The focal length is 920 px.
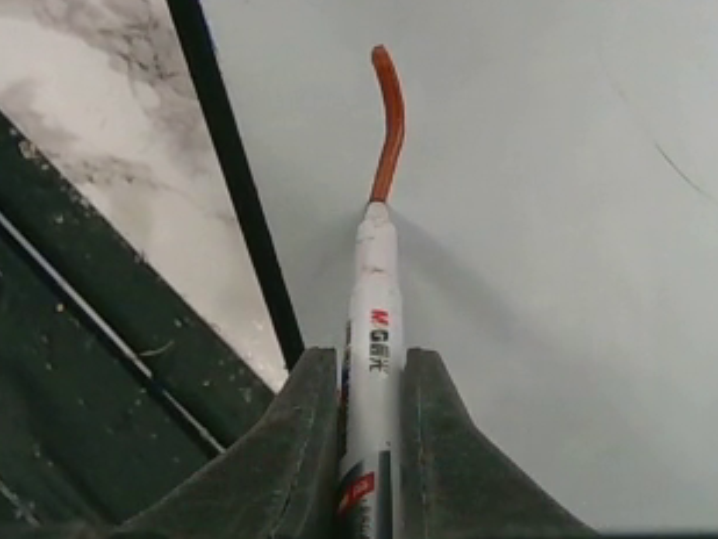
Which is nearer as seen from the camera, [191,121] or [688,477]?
[688,477]

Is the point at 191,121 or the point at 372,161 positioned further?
the point at 191,121

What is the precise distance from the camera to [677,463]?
0.699 ft

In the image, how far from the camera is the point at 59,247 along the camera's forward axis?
1.150 ft

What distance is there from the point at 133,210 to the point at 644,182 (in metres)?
0.224

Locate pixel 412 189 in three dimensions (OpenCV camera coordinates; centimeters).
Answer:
(1.0, -1.5, 17.2)

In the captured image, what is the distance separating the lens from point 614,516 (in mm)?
227

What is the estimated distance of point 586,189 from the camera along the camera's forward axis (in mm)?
168

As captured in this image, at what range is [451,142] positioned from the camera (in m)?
0.165

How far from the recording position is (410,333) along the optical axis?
0.194 m

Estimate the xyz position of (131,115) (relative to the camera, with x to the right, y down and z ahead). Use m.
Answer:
(-0.085, -0.058, 0.347)

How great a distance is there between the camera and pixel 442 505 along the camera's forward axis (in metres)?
0.084

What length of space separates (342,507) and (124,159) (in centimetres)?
27.7

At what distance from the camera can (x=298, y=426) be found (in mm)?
107

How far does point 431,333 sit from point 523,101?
0.058 metres

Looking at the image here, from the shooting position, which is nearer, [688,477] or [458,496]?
[458,496]

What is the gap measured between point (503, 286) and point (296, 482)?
0.102 meters
